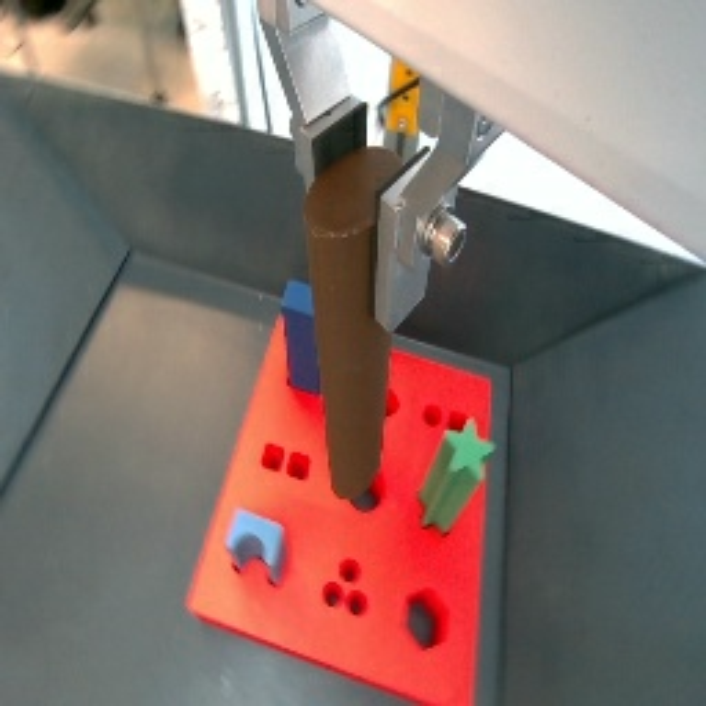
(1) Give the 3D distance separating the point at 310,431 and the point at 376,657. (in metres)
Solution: Roughly 0.156 m in a straight line.
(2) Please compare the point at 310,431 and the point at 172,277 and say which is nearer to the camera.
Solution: The closer one is the point at 310,431.
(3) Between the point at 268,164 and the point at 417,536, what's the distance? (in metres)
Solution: They're about 0.311 m apart.
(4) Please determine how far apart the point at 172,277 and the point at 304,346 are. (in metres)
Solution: My estimate is 0.253 m.
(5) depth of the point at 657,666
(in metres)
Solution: 0.302 m or so.
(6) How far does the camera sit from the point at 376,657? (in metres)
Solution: It's roughly 0.336 m from the lens.
